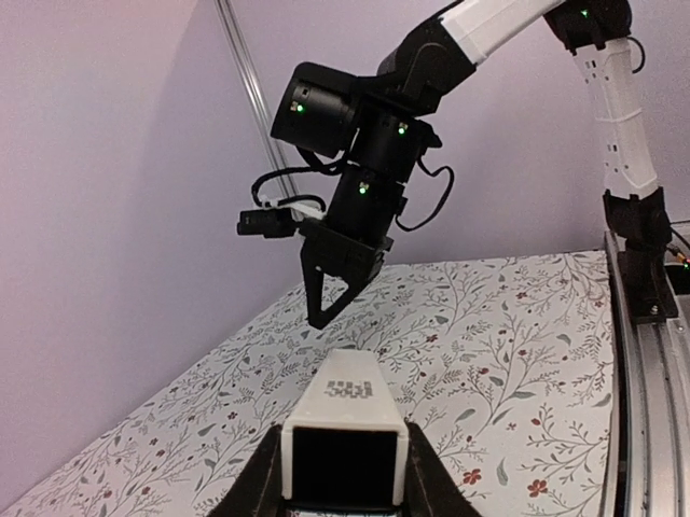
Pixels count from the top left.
Prompt: the depth at point x=299, y=383?
1: 52.0 cm
2: 25.1 cm
Response: 1

Prompt: the depth at the remote at x=350, y=404?
1: 9.2 cm
2: 13.3 cm
3: 6.3 cm
4: 4.4 cm
Response: 1

Prompt: the depth at point x=256, y=242?
1: 155.0 cm
2: 87.7 cm
Response: 2

Prompt: the depth at point x=156, y=35?
1: 66.8 cm
2: 102.9 cm
3: 244.1 cm
4: 158.5 cm
Response: 1

Prompt: the depth at point x=156, y=185?
1: 38.7 cm
2: 22.2 cm
3: 67.6 cm
Response: 3

Prompt: the depth at point x=607, y=191?
1: 23.4 cm
2: 38.6 cm
Response: 2

Prompt: Which has the lower depth value, point x=631, y=308 or point x=657, y=344?
1: point x=657, y=344
2: point x=631, y=308
Response: 1

